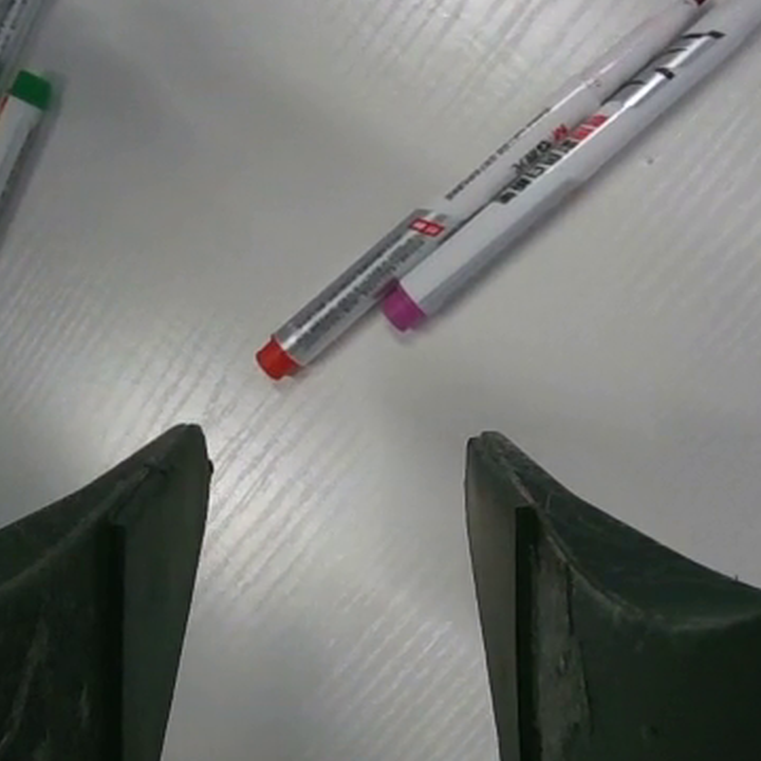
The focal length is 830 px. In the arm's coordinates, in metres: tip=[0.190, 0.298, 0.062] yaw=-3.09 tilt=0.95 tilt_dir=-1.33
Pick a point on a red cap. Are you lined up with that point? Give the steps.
Red cap: pixel (273, 360)
Where the gripper would land if it went straight down: (408, 424)
Offset right in the image ≈ -0.031 m
Offset up in the image ≈ 0.016 m
Image right, in the arm's axes = (cos(yaw), sin(yaw)) = (cos(-3.09), sin(-3.09)) = (-0.999, -0.052)
Image up, in the arm's axes = (-sin(yaw), cos(yaw)) = (0.052, -0.999)
Move = offset right * image right + offset up * image up = -0.031 * (-0.999, -0.052) + 0.016 * (0.052, -0.999) = (0.032, -0.014) m
Target = tip + move = (0.190, 0.298) + (0.032, -0.014) = (0.222, 0.284) m
Distance to move = sqrt(0.032^2 + (-0.014)^2) = 0.035 m
Lined up (within 0.02 m)? 0.035 >= 0.02, so no
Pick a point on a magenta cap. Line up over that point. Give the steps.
Magenta cap: pixel (404, 313)
Where the gripper would land if it went straight down: (408, 424)
Offset right in the image ≈ 0.000 m
Offset up in the image ≈ 0.026 m
Image right, in the arm's axes = (cos(yaw), sin(yaw)) = (cos(-3.09), sin(-3.09)) = (-0.999, -0.052)
Image up, in the arm's axes = (-sin(yaw), cos(yaw)) = (0.052, -0.999)
Move = offset right * image right + offset up * image up = 0.000 * (-0.999, -0.052) + 0.026 * (0.052, -0.999) = (0.001, -0.026) m
Target = tip + move = (0.190, 0.298) + (0.001, -0.026) = (0.191, 0.272) m
Distance to move = sqrt(0.001^2 + (-0.026)^2) = 0.026 m
Lined up already (within 0.02 m)? 0.026 >= 0.02, so no
